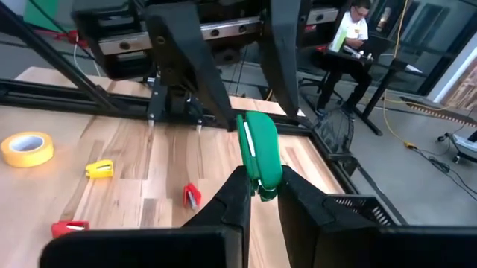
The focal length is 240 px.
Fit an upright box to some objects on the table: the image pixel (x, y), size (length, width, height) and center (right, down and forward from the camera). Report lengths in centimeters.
- yellow stapler: [103, 168]; [3.8, 2.3, 1.6]; [-22.8, 6.0, 39.8] cm

